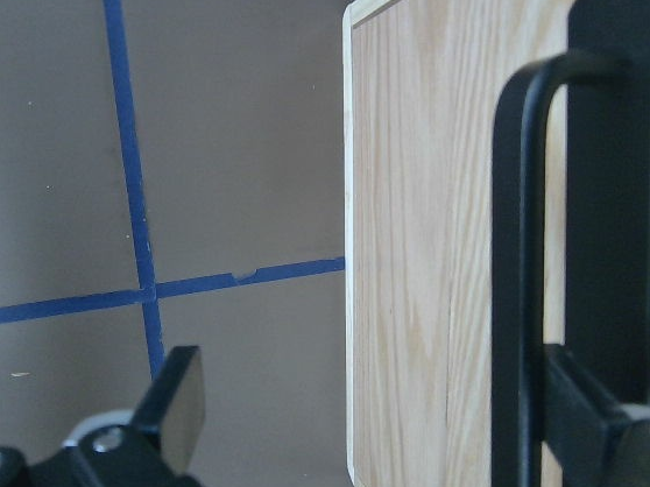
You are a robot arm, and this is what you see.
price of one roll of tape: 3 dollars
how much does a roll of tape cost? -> a roll of tape costs 3 dollars.
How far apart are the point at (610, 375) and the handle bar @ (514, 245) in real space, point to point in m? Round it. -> 0.05
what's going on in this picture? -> a gripper is next to a light wooden panel with a big dark handle, above a grey floor marked with lines of tape.
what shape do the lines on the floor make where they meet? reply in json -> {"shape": "cross"}
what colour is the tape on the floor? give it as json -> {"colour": "blue"}
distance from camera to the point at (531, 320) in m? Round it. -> 0.13
